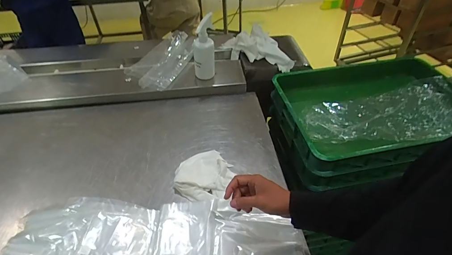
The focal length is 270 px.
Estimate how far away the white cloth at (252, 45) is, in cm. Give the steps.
Edges: (242, 31), (284, 72)
True size: about 24.7 cm
Size in pixels = sqrt((284 - 242)^2 + (72 - 31)^2) = 59 px
Depth = focal length * true size / size in pixels = 270 * 24.7 / 59 = 113.0 cm
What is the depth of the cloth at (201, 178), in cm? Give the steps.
Edges: (174, 173), (236, 174)
True size: about 16.4 cm
Size in pixels = sqrt((236 - 174)^2 + (174 - 173)^2) = 62 px
Depth = focal length * true size / size in pixels = 270 * 16.4 / 62 = 71.4 cm
